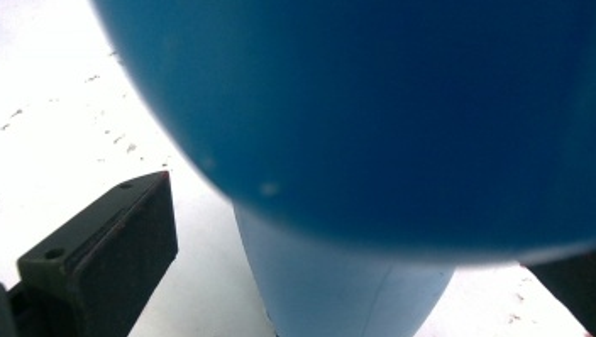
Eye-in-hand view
depth check: the spot at pixel column 71, row 187 vs the spot at pixel column 100, row 309, which is farther
Tell me briefly.
=> The spot at pixel column 71, row 187, I'd say.
I need the actual distance from the spot at pixel column 19, row 22 to the spot at pixel column 71, row 187, not the on-screen one. Answer in a sentence.
=> It comes to 0.153 m.
Now find how far the spot at pixel column 36, row 65 is from the spot at pixel column 154, row 244. Tell me briefly.
=> ~0.217 m
Tell me which of the spot at pixel column 19, row 22 and the spot at pixel column 112, row 139 sits nearer to the lens. Answer in a sentence.
=> The nearer one is the spot at pixel column 112, row 139.
the depth at the spot at pixel column 36, row 65? Tell me briefly.
=> About 0.235 m from the camera.
Depth to the spot at pixel column 154, row 244, please. Answer in a sentence.
=> I'd say 0.084 m.
At what distance from the camera does the spot at pixel column 115, row 49 appear? Tell me briefly.
=> Depth: 0.238 m.
